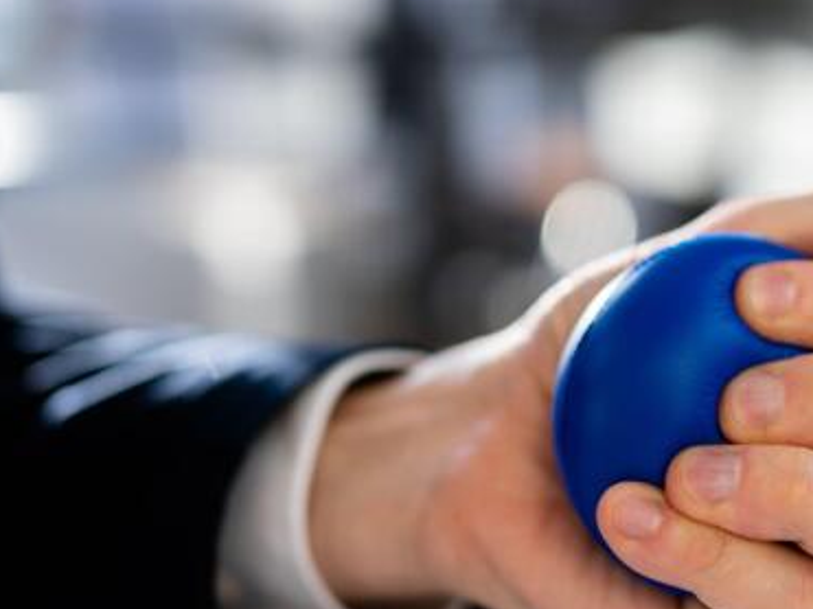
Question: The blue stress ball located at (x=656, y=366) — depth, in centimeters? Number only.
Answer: 40.8

